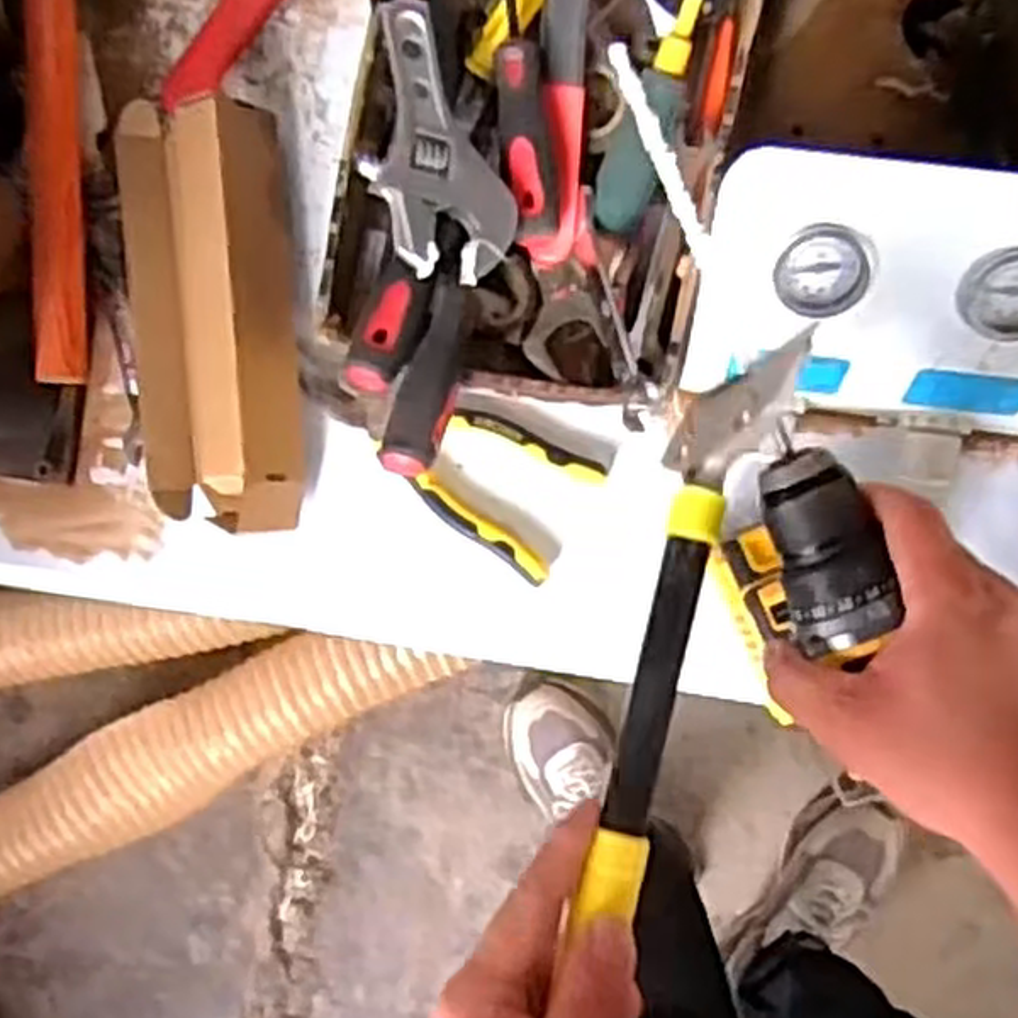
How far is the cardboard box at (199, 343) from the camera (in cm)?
69.4
